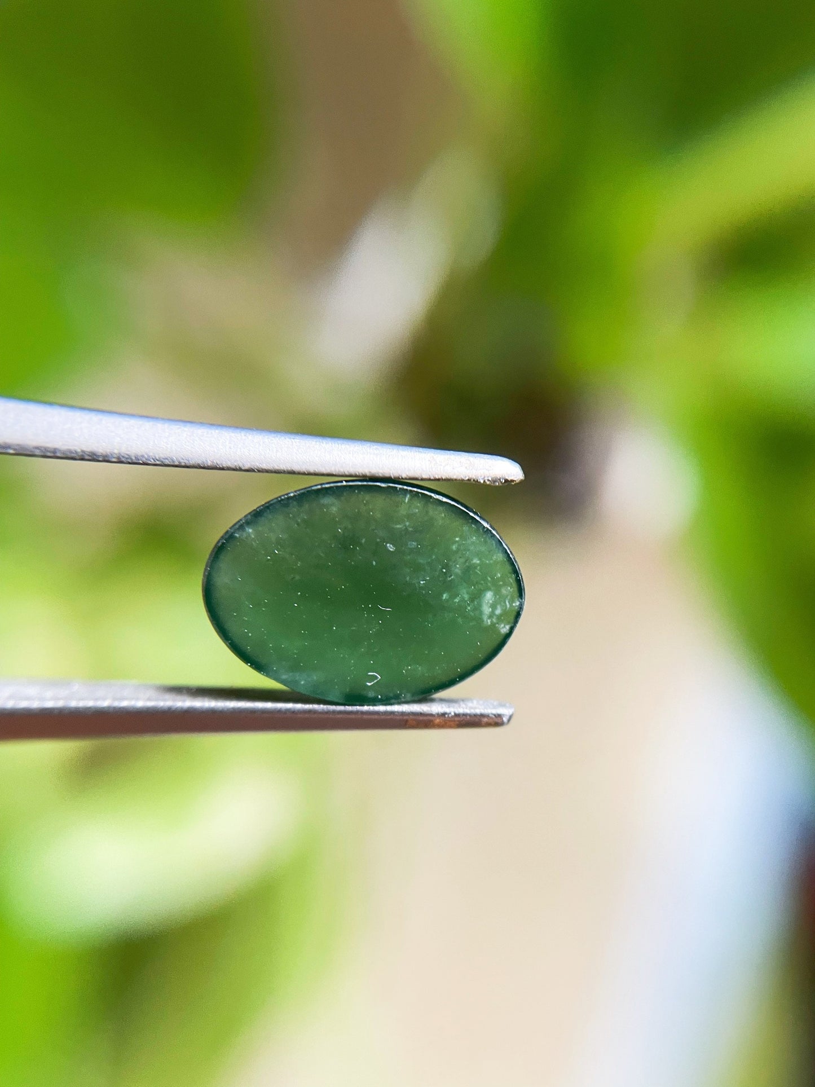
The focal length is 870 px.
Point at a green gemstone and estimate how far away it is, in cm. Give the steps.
Location: (364, 592)
Endpoints: (203, 587), (523, 595)
Apparent span = sqrt((523 - 203)^2 + (595 - 587)^2) = 320 px
Real span: about 1.3 cm
Depth = focal length * real span / apparent span = 870 * 1.3 / 320 = 3.5 cm
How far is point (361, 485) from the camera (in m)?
0.03
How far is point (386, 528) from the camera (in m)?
0.03
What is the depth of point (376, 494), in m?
0.03
